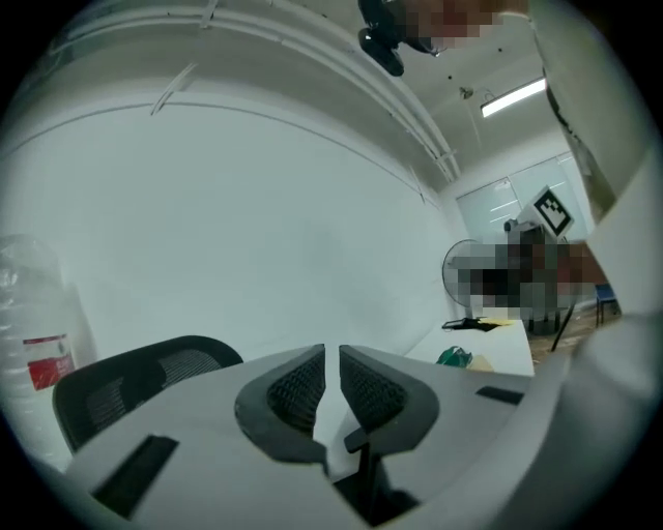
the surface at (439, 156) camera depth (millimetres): 1668
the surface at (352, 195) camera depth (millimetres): 871
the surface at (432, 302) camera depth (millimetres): 1229
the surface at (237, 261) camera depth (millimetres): 455
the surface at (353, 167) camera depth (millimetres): 960
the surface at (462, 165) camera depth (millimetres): 2080
